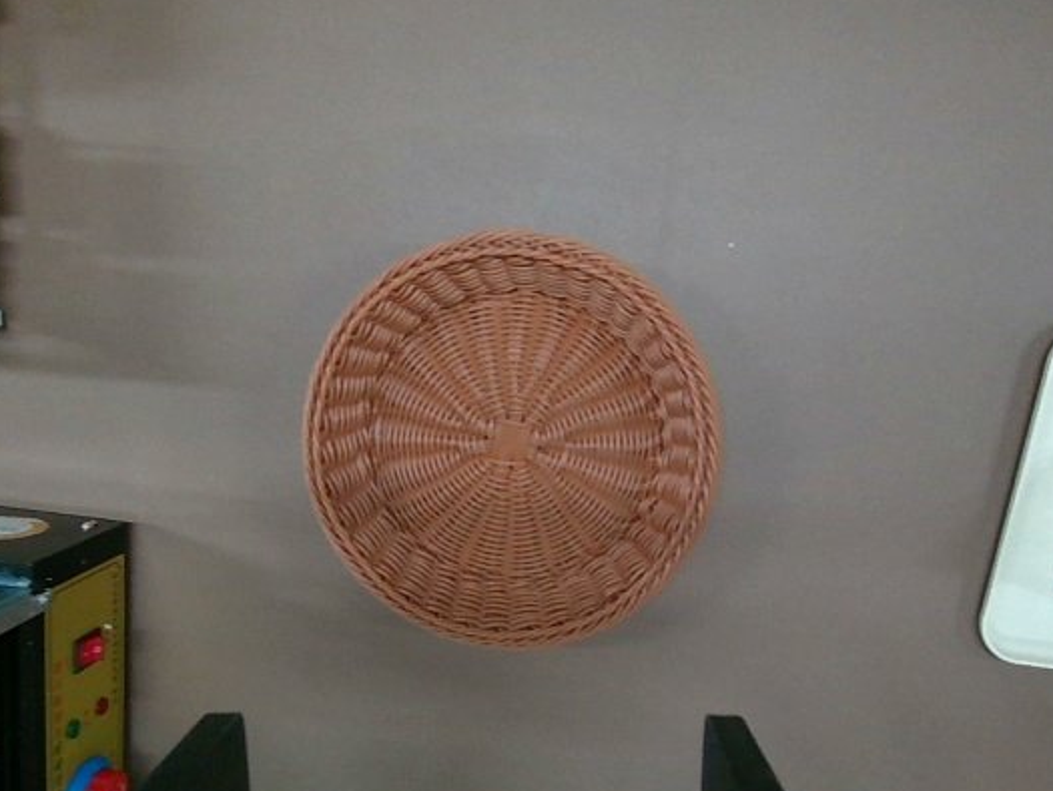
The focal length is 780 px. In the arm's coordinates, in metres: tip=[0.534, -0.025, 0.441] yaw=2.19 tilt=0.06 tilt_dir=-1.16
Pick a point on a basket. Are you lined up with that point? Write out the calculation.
Basket: at (514, 426)
Where the gripper would land: (552, 461)
Error right in the image ≈ -0.027 m
Error up in the image ≈ 0.027 m
Image right, in the arm's axes = (cos(yaw), sin(yaw)) = (cos(2.19), sin(2.19)) = (-0.580, 0.814)
Image up, in the arm's axes = (-sin(yaw), cos(yaw)) = (-0.814, -0.580)
Move = error right · image right + error up · image up = -0.027 · (-0.580, 0.814) + 0.027 · (-0.814, -0.580) = (-0.006, -0.038) m
Target = tip + move = (0.534, -0.025) + (-0.006, -0.038) = (0.528, -0.063) m
Length of the move = √((-0.006)² + (-0.038)²) = 0.038 m
Lined up (within 0.02 m)? 0.038 ≥ 0.02, so no
